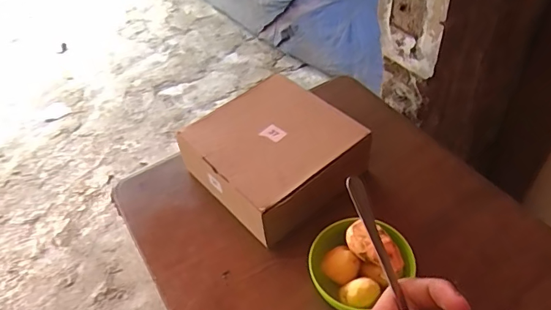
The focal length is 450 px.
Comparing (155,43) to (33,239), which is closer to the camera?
(33,239)

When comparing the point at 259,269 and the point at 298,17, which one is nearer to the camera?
the point at 259,269

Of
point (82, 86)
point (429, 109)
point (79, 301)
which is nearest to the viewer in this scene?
point (429, 109)

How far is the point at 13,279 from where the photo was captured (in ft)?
5.45

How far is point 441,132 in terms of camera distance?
1285mm

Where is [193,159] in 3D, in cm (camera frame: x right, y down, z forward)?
(-15.6, 0.9, 85.8)

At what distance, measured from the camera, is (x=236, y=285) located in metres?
0.74

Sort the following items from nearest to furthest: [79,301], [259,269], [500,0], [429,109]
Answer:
1. [259,269]
2. [500,0]
3. [429,109]
4. [79,301]

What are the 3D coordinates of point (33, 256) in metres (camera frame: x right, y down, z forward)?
(-0.927, 0.389, 1.722)

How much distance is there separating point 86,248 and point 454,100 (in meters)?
1.41

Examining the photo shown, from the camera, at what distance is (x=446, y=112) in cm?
123.3

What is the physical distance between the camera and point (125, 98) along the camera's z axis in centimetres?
232.2

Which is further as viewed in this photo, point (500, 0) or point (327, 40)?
point (327, 40)

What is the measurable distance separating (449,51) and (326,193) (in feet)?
1.78

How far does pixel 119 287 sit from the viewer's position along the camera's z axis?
160.0 centimetres

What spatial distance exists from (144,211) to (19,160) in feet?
4.93

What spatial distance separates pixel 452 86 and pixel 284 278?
733 mm

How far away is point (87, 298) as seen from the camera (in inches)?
61.70

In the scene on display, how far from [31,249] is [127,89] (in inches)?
37.80

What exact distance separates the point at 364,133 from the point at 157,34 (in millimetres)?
2256

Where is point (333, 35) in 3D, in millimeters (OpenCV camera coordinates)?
(271, -560, 2099)

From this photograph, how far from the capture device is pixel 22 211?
1861 millimetres

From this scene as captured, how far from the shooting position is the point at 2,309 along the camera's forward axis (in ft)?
5.16
